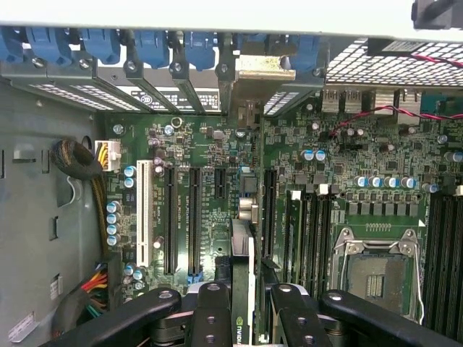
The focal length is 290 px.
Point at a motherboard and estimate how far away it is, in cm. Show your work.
Position in the image: (333, 198)
Edge pixels: (109, 233), (431, 205)
Span in pixels = √((431 − 109)² + (233 − 205)²) = 323 px
True span ≈ 27.2 cm
Distance = focal length × true span / span in pixels = 290 × 27.2 / 323 = 24.4 cm
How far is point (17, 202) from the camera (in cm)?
14.7
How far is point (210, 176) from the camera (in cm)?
23.7
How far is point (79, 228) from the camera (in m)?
0.210
